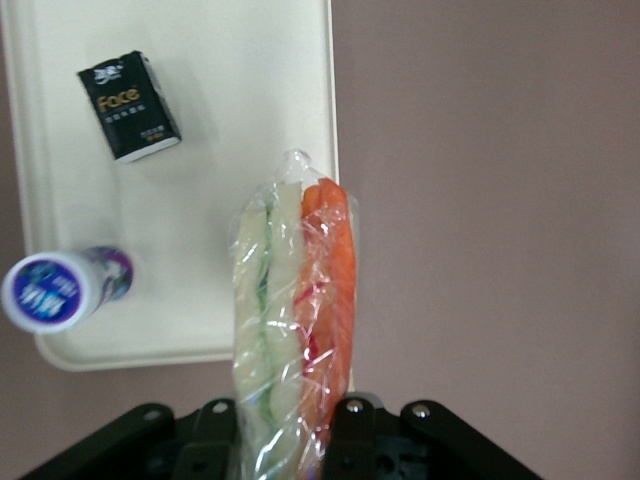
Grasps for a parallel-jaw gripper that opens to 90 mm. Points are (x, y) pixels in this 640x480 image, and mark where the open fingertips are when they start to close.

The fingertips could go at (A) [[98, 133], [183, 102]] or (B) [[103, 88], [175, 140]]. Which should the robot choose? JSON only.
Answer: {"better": "A", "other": "too_narrow"}

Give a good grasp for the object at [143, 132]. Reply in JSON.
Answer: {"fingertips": [[99, 129], [180, 100]]}

